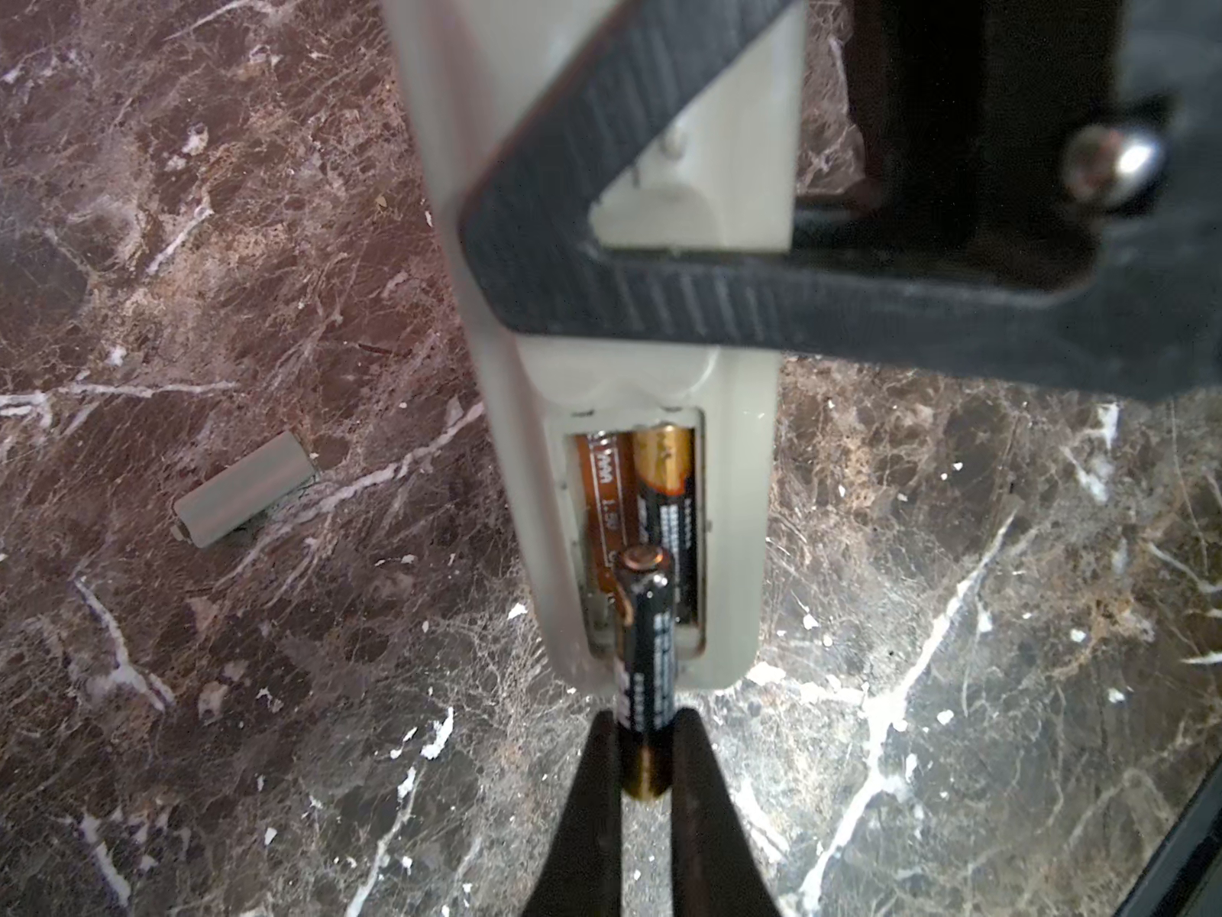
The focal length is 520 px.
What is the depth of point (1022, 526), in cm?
23.0
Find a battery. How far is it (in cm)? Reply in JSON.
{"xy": [643, 568], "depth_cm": 8.1}
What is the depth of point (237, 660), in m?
0.228
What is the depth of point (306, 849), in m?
0.217
